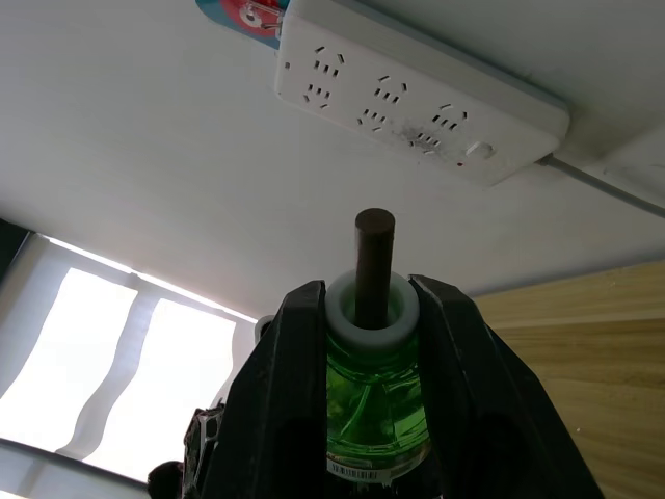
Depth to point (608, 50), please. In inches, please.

about 7.8 inches

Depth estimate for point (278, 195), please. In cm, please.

about 50.5 centimetres

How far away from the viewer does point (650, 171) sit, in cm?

about 26.6 centimetres

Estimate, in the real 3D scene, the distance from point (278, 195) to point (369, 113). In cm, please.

about 26.2 centimetres

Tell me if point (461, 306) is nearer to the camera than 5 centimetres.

no

